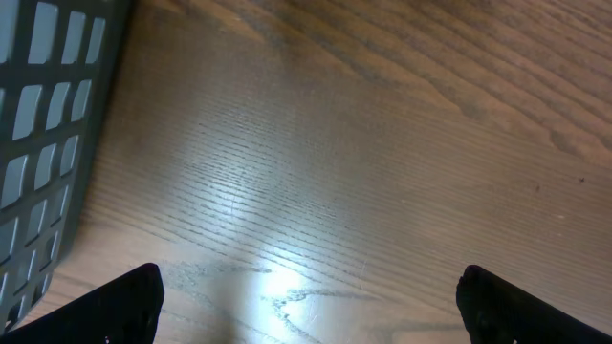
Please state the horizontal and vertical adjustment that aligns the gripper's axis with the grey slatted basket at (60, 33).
left by 11.5 cm and up by 6.7 cm
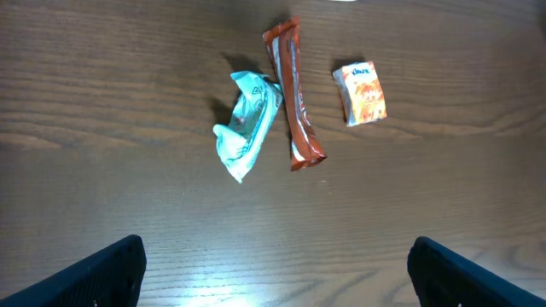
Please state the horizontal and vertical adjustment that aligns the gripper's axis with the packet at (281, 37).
right by 0.8 cm and up by 5.3 cm
